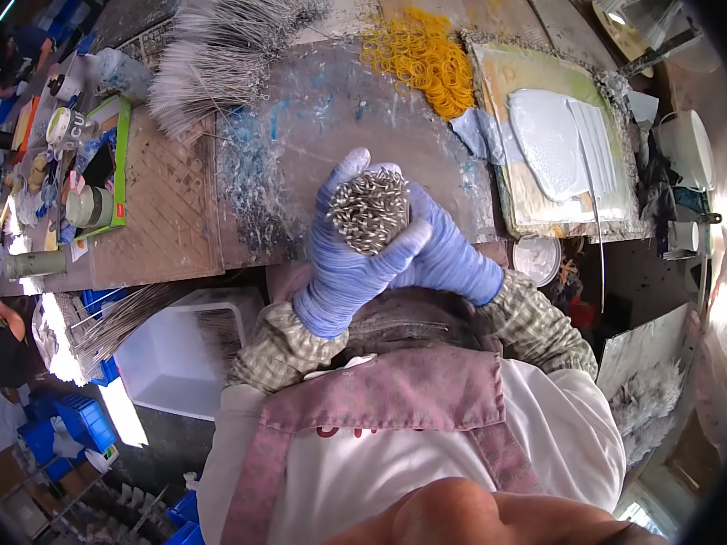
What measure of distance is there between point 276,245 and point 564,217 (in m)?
0.49

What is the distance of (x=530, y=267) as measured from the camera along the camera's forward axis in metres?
0.74

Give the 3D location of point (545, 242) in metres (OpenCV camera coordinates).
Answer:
(0.583, -0.091, 0.750)

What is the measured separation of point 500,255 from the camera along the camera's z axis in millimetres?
502

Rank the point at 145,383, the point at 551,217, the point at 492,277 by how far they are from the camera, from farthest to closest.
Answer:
the point at 145,383 > the point at 551,217 > the point at 492,277

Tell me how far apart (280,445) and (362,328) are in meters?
0.22

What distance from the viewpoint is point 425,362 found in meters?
0.29

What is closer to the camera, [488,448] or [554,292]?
[488,448]

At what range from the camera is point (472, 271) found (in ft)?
0.98

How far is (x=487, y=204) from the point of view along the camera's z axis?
1.366 ft

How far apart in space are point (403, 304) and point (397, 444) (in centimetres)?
25.2

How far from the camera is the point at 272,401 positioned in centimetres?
26.8

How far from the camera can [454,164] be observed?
408 mm

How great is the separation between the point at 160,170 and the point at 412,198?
45.9 centimetres

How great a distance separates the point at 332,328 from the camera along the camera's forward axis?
27.5 cm

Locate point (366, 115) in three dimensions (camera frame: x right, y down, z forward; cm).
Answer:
(0.8, -24.9, 39.6)

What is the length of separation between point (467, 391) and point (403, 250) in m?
0.15

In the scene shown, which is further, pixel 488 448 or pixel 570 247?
pixel 570 247

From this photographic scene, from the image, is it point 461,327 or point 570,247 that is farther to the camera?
point 570,247

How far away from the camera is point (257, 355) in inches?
11.68

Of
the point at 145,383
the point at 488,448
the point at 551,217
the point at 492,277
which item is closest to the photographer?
the point at 488,448

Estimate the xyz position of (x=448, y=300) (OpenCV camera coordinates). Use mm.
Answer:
(152, 51, 483)

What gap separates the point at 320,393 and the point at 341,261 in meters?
0.14
